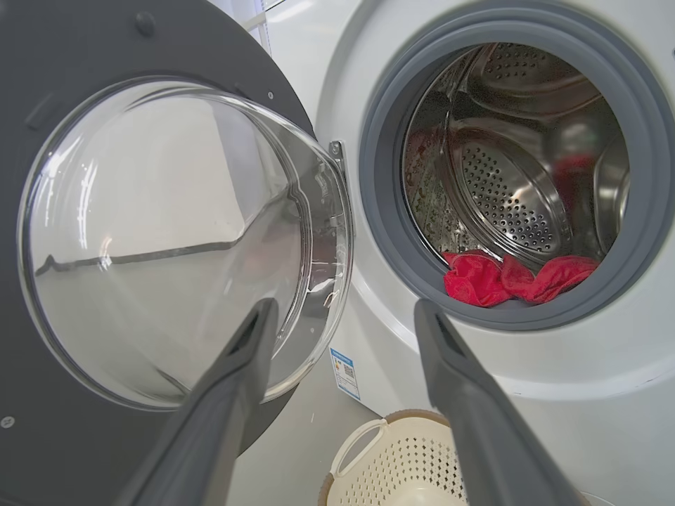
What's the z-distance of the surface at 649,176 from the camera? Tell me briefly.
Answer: The surface at 649,176 sits 0.258 meters from the camera.
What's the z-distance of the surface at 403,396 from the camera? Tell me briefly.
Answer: The surface at 403,396 sits 0.568 meters from the camera.
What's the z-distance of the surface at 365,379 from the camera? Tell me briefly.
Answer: The surface at 365,379 sits 0.641 meters from the camera.
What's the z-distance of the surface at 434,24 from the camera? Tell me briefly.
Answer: The surface at 434,24 sits 0.335 meters from the camera.
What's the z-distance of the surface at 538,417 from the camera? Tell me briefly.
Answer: The surface at 538,417 sits 0.390 meters from the camera.
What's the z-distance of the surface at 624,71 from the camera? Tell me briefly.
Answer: The surface at 624,71 sits 0.247 meters from the camera.
